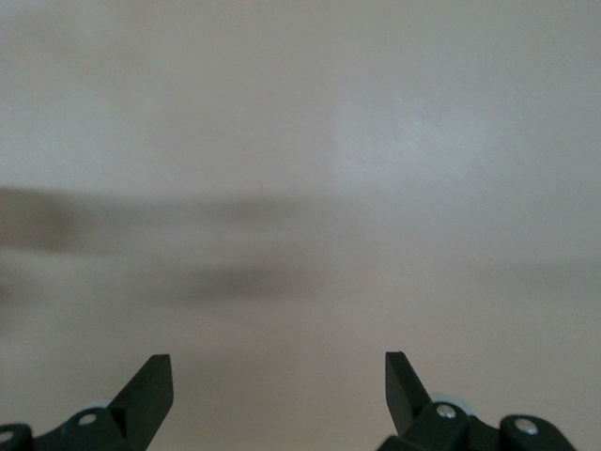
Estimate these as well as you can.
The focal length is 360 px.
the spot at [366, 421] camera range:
44.9 cm
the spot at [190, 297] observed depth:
44.2 cm
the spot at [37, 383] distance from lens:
47.0 cm
